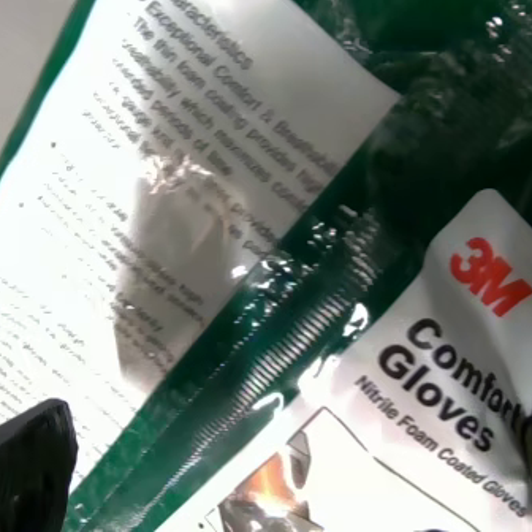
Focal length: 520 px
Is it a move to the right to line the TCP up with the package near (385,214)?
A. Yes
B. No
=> A
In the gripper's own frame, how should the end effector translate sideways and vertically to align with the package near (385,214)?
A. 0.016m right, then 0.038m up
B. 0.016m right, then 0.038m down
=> A
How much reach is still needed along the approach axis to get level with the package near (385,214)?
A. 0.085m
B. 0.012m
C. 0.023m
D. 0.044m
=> B
